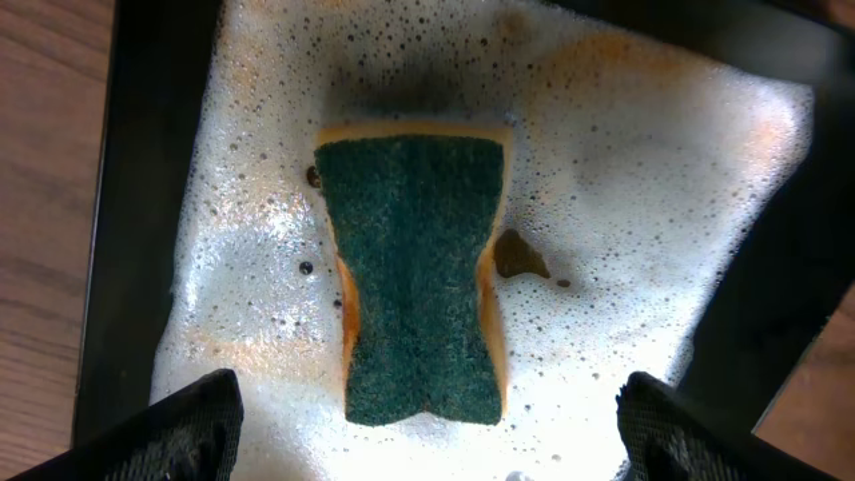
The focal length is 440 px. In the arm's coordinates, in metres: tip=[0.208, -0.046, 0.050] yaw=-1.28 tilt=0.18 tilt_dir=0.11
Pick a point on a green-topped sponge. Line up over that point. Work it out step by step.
Green-topped sponge: at (416, 279)
Going straight down, the gripper lands at: (423, 325)
Gap right in the image ~ -0.002 m
Gap up in the image ~ 0.014 m
Image right, in the arm's axes = (cos(yaw), sin(yaw)) = (cos(-1.28), sin(-1.28)) = (0.287, -0.958)
Image up, in the arm's axes = (-sin(yaw), cos(yaw)) = (0.958, 0.287)
Move = gap right * image right + gap up * image up = -0.002 * (0.287, -0.958) + 0.014 * (0.958, 0.287) = (0.013, 0.006) m
New position = tip + move = (0.208, -0.046) + (0.013, 0.006) = (0.221, -0.040) m
Distance to move = sqrt(0.013**2 + 0.006**2) = 0.014 m
Lined up already (within 0.02 m)? 0.014 < 0.02, so yes
